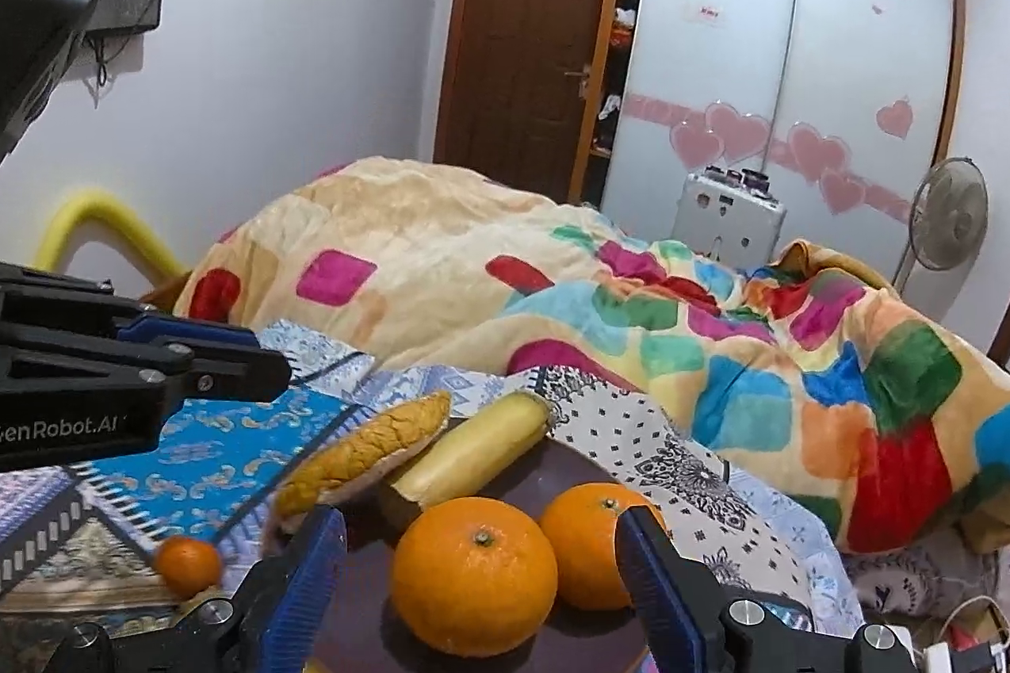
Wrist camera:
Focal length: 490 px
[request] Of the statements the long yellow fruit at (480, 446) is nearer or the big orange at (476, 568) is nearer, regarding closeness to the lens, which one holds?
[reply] the big orange is nearer
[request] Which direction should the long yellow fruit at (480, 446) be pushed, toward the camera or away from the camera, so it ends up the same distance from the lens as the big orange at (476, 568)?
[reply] toward the camera
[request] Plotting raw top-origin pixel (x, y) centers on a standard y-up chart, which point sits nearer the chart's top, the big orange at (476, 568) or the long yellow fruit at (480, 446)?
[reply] the big orange
